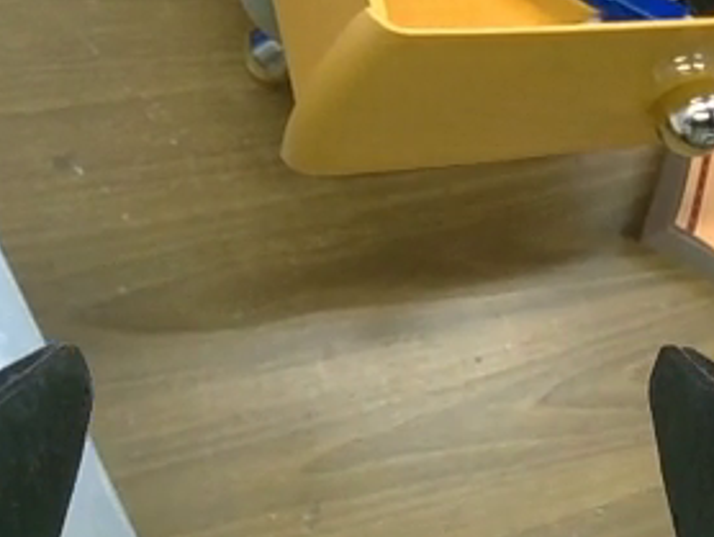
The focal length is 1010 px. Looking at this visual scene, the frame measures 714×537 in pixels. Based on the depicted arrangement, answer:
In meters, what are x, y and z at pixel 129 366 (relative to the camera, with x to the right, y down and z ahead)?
(-0.078, 0.034, 0.354)

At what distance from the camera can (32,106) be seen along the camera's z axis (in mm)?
371

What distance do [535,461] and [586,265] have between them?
88 millimetres

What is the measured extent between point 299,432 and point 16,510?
0.789 feet

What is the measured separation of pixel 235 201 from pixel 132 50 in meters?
0.071

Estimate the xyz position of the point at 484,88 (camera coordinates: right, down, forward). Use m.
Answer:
(0.032, -0.045, 0.252)

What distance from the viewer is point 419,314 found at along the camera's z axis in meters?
0.393

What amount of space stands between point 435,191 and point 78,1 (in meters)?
0.158

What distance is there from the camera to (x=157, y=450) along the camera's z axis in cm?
34.8

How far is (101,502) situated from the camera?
0.785 feet

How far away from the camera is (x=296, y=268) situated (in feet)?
1.258

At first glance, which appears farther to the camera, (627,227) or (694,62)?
(627,227)

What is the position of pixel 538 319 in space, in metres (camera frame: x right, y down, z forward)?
(0.074, 0.021, 0.408)

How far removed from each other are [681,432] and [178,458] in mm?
243

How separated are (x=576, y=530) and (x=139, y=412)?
17.1cm

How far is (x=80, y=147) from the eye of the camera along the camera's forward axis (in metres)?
0.372

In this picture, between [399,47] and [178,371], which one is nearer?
[399,47]

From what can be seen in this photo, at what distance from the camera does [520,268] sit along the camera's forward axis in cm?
41.2

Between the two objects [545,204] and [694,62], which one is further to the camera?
[545,204]

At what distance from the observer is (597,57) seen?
0.820 feet

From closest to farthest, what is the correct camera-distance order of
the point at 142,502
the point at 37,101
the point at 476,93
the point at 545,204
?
the point at 476,93
the point at 142,502
the point at 37,101
the point at 545,204

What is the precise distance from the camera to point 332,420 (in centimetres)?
37.0

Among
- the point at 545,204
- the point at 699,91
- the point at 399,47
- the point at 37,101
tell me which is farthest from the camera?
the point at 545,204
